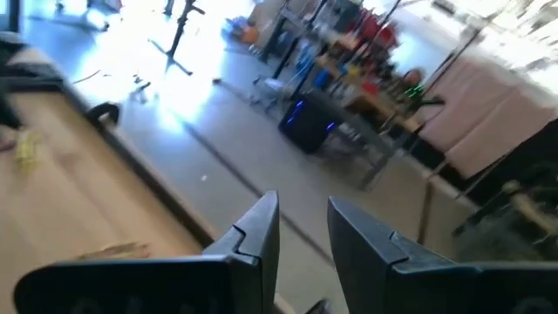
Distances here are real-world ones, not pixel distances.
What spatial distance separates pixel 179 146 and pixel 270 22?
3737 millimetres

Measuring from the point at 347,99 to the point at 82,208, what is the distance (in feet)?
12.25

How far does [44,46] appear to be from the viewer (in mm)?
2214

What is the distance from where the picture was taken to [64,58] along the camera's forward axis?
2224 millimetres

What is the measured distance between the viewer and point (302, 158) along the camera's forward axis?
9.710 ft

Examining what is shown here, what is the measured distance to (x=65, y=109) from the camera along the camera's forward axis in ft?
1.90

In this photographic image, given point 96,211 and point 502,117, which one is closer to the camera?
point 96,211

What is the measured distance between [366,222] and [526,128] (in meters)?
4.88

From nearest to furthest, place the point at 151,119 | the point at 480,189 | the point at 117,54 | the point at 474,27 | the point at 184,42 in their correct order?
1. the point at 151,119
2. the point at 117,54
3. the point at 474,27
4. the point at 184,42
5. the point at 480,189

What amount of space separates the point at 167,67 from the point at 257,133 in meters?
1.22

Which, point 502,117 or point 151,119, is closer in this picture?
point 151,119

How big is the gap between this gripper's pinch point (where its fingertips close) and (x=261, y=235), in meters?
0.04

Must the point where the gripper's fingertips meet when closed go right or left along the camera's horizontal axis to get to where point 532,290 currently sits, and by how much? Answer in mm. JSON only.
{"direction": "right", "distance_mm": 22}

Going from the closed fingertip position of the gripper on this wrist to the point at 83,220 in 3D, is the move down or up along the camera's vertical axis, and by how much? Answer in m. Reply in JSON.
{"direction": "down", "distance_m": 0.078}

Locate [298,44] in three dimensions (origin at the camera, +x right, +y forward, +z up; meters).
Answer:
(0.198, 4.036, 1.595)

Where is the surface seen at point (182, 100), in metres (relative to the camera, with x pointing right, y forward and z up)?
(-0.957, 2.641, 0.522)

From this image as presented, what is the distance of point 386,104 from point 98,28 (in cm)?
306.1

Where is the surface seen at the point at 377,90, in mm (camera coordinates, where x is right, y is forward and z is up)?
(1018, 3084, 723)

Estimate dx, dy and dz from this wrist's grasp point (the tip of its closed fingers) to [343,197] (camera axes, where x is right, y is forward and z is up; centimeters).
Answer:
(56.2, 262.8, -37.9)

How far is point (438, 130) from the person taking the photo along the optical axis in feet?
13.70

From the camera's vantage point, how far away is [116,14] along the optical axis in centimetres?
311.7

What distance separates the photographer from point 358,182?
10.335 feet

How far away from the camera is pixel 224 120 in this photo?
274.4cm

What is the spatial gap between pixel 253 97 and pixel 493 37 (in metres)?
3.16

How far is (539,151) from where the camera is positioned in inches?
147.27

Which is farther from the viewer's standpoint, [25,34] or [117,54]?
[117,54]

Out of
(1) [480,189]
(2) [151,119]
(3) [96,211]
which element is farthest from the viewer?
(1) [480,189]
